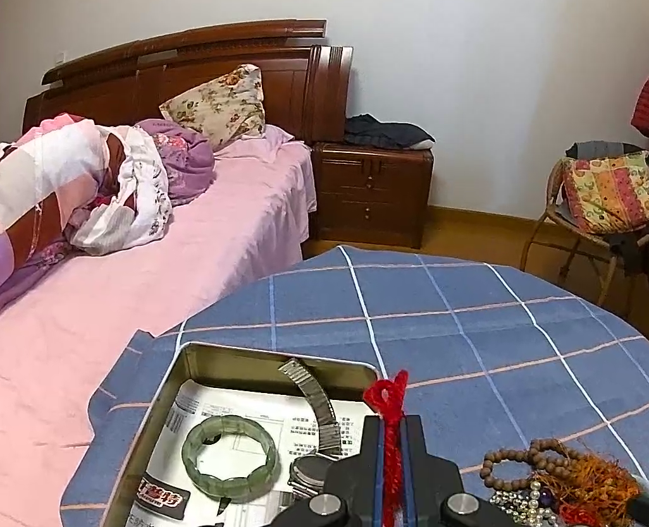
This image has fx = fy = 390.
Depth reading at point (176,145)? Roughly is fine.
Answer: 1.1m
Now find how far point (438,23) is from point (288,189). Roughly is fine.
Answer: 1.2m
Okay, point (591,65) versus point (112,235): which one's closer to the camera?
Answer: point (112,235)
